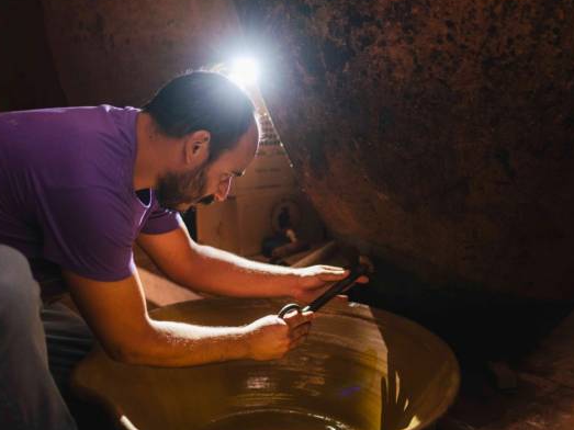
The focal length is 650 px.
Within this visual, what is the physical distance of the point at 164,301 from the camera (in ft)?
8.02

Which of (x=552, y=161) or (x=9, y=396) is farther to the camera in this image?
(x=552, y=161)

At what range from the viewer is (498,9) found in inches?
56.1

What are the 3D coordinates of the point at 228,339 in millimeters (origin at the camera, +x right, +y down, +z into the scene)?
(-133, 284, 1488)

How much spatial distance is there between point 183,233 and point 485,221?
2.81 ft

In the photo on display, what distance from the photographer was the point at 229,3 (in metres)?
2.82

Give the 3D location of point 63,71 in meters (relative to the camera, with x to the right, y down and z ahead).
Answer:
(-1.05, -0.67, 3.09)

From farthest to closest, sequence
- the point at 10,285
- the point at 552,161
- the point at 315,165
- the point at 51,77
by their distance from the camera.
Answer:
the point at 51,77
the point at 315,165
the point at 552,161
the point at 10,285

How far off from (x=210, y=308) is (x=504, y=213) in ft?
2.83

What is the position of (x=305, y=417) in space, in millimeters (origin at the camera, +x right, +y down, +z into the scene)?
(54, 582, 1867)

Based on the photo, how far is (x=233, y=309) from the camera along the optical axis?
1919 mm

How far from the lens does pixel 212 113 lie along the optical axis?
1503mm

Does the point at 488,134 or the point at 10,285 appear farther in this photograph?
the point at 488,134

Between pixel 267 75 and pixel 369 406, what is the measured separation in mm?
966

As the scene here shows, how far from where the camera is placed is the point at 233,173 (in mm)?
1613

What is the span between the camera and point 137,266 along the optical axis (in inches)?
114

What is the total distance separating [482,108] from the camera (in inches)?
58.9

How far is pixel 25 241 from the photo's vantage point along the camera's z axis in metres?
1.48

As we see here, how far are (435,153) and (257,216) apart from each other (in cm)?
178

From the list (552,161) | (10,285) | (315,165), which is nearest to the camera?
(10,285)

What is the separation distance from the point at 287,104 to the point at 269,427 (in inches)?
35.8

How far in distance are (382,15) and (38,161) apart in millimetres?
844
